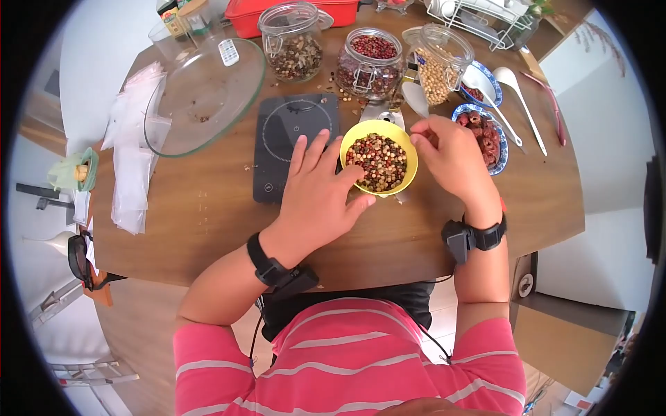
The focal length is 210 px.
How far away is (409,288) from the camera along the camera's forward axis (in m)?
0.42

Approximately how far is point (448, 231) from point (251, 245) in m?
0.26

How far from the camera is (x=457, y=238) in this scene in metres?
0.24

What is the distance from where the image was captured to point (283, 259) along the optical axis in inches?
9.64

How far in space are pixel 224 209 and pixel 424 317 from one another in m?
0.50

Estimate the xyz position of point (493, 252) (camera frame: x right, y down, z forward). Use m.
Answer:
(0.227, 0.063, 0.238)

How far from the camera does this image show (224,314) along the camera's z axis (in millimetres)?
244

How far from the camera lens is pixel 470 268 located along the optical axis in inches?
10.67

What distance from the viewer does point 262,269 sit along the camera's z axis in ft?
0.78

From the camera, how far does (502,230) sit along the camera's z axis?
22.0 centimetres

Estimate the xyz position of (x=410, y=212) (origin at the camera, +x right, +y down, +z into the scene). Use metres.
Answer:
(0.128, 0.007, 0.345)

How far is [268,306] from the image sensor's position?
478 millimetres

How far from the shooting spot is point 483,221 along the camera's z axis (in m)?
0.22

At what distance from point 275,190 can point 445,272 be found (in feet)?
1.19

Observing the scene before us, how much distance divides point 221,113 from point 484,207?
47.1 cm

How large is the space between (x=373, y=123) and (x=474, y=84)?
0.894 feet

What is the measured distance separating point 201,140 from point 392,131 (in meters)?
0.34

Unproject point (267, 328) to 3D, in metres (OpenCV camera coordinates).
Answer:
(-0.173, 0.309, 0.468)
